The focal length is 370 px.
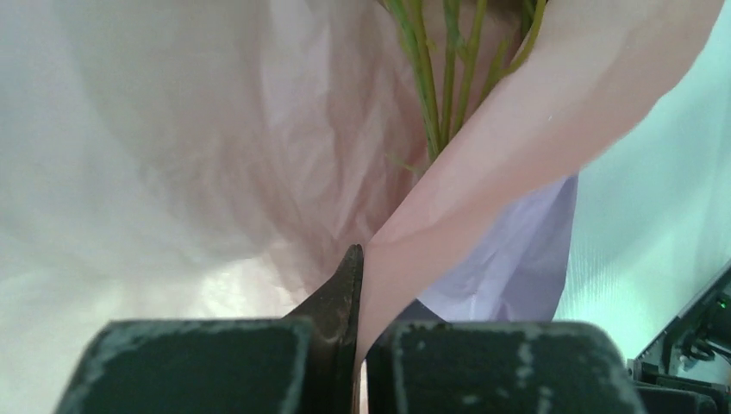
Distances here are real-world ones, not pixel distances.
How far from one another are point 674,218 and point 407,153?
352 mm

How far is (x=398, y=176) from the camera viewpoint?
17.8 cm

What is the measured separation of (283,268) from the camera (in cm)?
16.5

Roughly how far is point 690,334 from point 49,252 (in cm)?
65.5

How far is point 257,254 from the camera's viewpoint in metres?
0.16

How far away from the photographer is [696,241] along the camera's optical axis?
1.370ft

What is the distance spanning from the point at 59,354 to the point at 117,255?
1.60 inches

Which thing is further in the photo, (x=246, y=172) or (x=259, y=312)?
(x=259, y=312)

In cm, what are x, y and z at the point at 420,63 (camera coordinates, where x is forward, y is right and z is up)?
(15.7, 2.2, 6.2)

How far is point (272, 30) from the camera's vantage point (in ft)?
0.44

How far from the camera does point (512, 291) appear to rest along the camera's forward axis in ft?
0.87

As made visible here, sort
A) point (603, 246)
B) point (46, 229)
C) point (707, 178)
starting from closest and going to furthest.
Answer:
point (46, 229), point (603, 246), point (707, 178)

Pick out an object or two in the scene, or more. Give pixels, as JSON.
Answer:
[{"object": "stems", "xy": [427, 78]}]

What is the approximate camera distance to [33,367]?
12.8 cm

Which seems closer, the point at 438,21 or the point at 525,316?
the point at 438,21

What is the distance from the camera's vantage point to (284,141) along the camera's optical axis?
0.489ft

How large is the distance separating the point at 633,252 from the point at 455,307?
223mm

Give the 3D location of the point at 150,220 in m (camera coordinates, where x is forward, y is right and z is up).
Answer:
(0.133, -0.078, -0.004)
